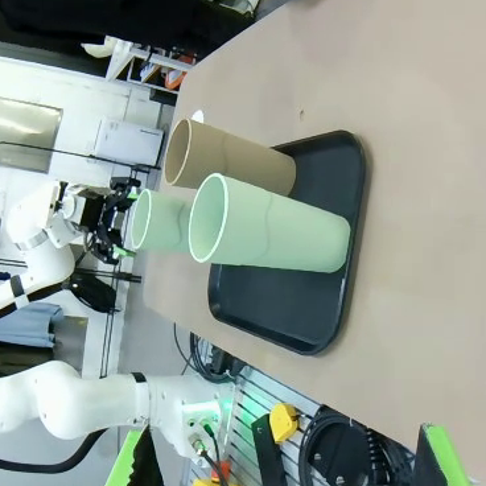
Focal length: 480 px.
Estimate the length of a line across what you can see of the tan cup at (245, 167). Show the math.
True span ≈ 17.1 cm
Edges: (168, 149), (295, 180)
Span in the image = sqrt((295 - 168)^2 + (180 - 149)^2) = 131 px
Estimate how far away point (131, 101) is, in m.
3.91
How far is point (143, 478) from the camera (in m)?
0.12
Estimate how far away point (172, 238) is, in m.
0.66
